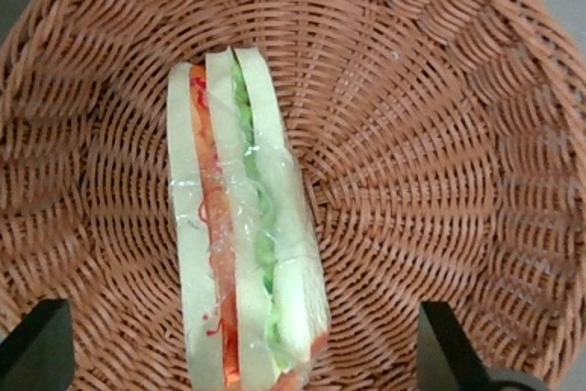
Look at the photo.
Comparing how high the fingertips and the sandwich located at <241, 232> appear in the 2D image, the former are lower.
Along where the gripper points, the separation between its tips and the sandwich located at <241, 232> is 0.063 m.
